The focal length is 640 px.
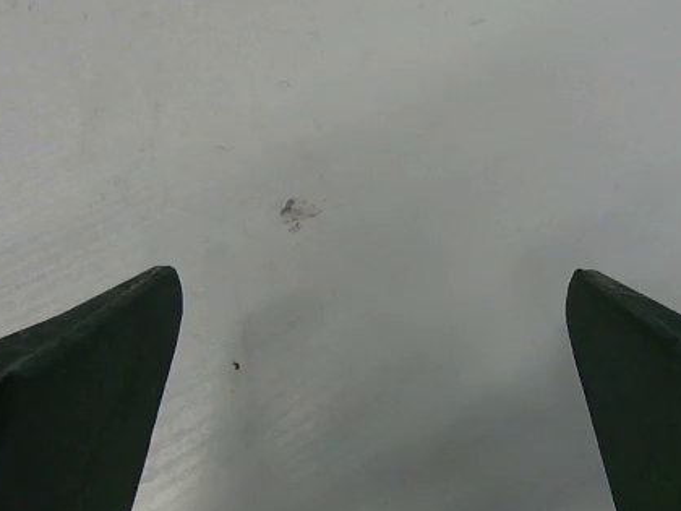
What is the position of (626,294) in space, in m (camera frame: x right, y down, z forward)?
(0.055, 0.008, 0.120)

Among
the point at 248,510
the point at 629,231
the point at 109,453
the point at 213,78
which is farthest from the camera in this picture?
the point at 213,78

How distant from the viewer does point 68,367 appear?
10.1 centimetres

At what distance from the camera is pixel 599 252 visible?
203 millimetres

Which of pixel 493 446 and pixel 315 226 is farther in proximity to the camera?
pixel 315 226

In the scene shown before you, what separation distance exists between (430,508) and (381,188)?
0.098 m

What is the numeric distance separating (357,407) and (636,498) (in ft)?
0.302

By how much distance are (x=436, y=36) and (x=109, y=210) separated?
0.426 ft

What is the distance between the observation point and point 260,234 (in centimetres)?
20.8

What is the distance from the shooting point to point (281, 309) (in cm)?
20.1

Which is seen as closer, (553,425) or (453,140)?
(553,425)

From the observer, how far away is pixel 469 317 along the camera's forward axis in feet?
0.649

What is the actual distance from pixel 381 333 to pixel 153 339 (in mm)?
80

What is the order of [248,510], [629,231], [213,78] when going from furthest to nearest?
[213,78]
[629,231]
[248,510]

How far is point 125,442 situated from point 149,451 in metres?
0.070

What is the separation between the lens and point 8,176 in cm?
21.6

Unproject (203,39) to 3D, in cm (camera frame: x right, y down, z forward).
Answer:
(-5.0, -7.9, 23.1)

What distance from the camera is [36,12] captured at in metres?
0.236

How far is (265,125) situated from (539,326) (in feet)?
0.370

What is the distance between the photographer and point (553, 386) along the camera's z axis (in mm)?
191

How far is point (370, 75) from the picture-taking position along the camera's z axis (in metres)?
0.225

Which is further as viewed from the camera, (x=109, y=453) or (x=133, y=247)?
(x=133, y=247)

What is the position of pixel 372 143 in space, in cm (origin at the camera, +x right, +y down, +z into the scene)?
(1.1, -3.8, 21.7)
